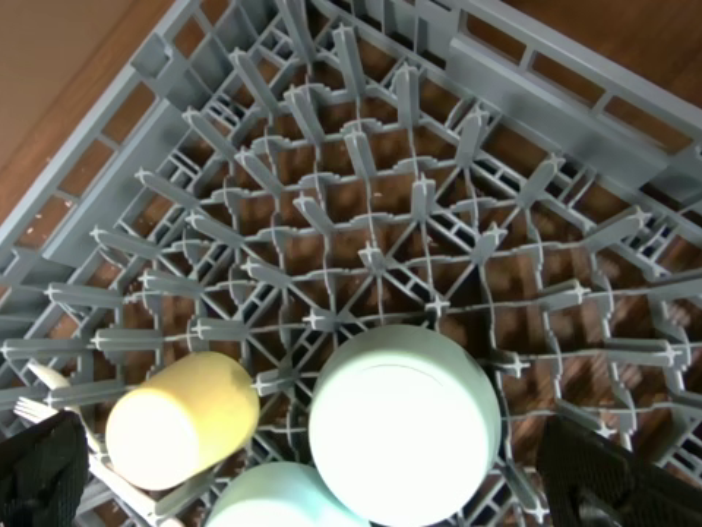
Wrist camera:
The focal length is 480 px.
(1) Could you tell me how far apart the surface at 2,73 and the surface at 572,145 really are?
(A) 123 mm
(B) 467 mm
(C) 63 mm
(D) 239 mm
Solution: B
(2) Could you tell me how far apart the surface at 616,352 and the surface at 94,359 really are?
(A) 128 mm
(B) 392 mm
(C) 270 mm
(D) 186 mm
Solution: B
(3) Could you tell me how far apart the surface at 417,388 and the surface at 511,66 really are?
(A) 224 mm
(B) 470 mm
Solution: A
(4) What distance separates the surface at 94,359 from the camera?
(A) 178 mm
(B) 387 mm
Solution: B
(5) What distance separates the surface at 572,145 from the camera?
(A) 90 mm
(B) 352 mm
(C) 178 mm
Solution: B
